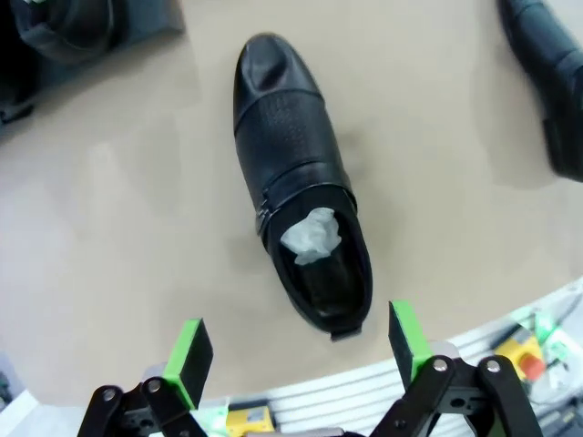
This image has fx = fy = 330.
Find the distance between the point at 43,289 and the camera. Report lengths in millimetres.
342 mm

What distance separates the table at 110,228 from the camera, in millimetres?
328 mm

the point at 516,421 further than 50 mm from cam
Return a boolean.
True

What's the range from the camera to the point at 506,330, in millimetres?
494 mm

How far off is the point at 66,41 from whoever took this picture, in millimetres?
172 mm

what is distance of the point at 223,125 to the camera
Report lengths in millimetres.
311 mm

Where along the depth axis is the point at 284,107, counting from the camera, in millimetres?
262 mm

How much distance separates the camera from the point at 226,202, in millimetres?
323 mm

